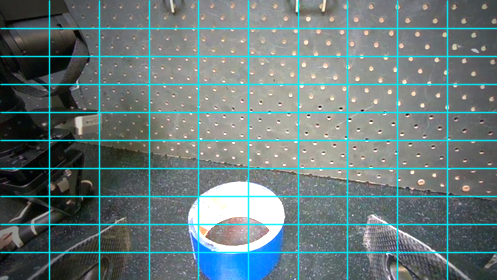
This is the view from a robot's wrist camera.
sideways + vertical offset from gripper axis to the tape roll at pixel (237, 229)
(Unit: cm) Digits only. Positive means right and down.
-1.4, +15.0
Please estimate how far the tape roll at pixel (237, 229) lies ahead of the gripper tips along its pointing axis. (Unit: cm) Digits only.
13.3
